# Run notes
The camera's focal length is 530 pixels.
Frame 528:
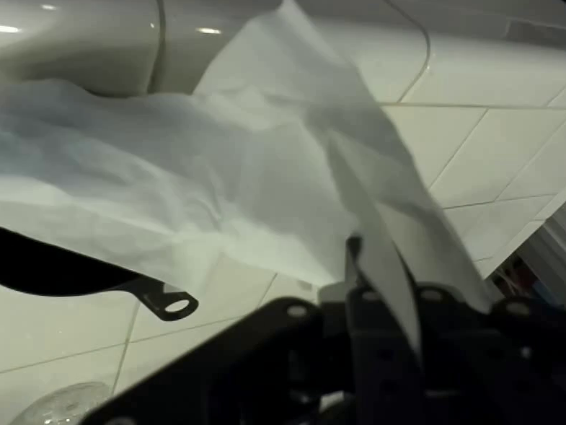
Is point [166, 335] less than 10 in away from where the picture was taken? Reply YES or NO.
NO
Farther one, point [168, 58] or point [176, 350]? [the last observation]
point [176, 350]
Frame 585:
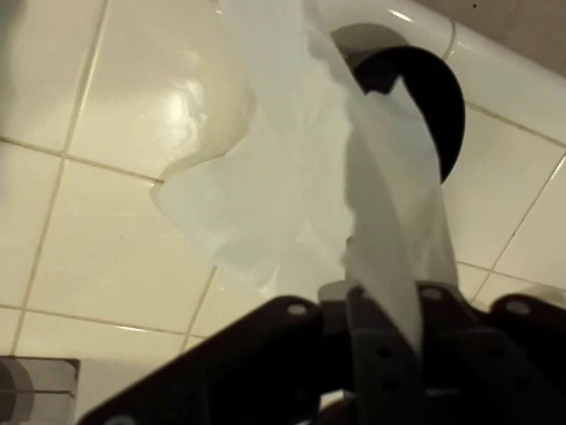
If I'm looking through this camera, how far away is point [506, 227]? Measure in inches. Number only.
16.3
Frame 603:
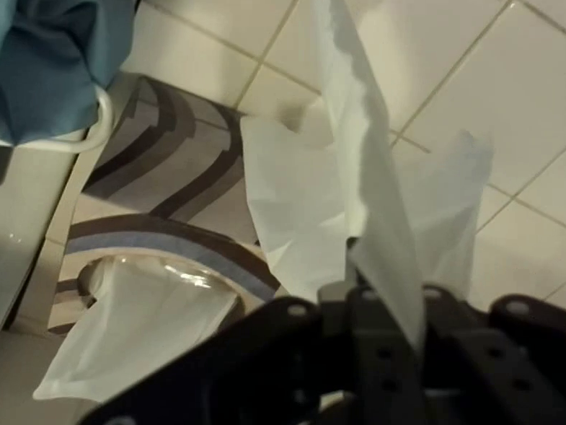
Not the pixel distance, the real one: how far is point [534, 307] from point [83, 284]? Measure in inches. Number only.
8.9
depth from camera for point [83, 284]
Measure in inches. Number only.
10.9
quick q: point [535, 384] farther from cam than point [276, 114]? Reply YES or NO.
NO
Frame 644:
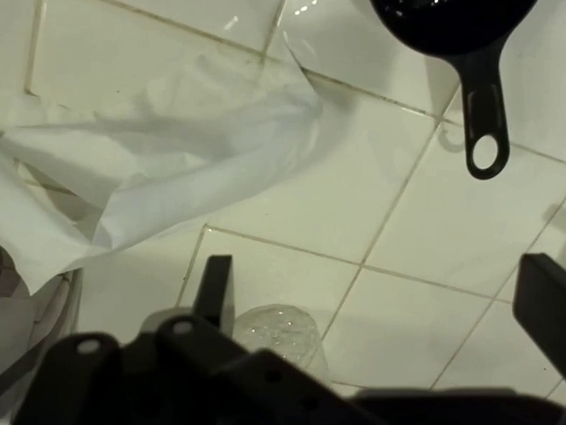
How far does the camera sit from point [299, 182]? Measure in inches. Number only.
12.6
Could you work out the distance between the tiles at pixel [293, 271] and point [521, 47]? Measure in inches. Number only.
7.5
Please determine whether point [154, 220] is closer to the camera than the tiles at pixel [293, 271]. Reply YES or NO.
YES
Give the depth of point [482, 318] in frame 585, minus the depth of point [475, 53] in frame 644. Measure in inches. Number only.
-4.7
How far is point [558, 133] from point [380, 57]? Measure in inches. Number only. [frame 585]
7.2
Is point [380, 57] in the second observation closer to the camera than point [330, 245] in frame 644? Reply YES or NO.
YES
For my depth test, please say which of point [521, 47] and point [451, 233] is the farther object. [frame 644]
point [451, 233]
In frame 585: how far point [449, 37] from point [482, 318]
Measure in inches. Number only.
9.8
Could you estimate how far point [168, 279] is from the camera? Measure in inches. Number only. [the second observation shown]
14.1
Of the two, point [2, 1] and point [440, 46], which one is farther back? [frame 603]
point [440, 46]
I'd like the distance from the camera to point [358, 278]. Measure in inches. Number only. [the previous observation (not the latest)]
5.7
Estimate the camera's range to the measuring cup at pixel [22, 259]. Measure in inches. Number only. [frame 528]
9.0
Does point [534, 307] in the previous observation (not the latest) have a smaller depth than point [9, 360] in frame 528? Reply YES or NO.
YES
